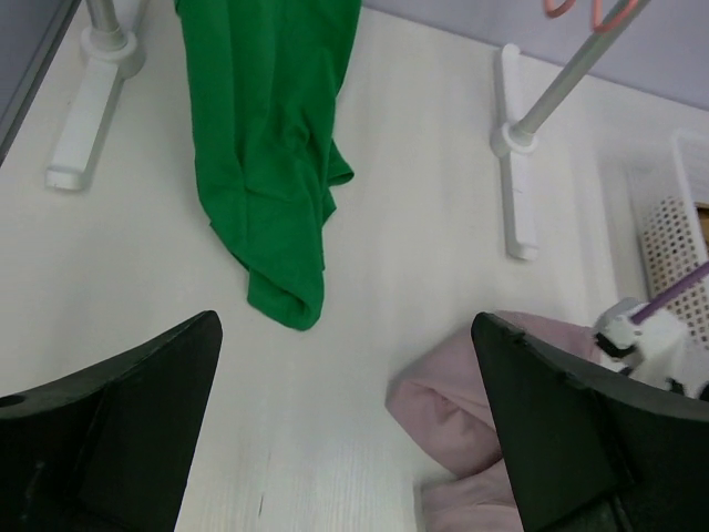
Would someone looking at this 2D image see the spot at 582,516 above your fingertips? nope
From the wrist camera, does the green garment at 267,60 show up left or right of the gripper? left
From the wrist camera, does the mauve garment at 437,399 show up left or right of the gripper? right
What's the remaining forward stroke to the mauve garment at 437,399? 92 mm
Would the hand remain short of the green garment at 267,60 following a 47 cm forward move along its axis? nope
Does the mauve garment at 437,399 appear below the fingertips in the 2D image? yep
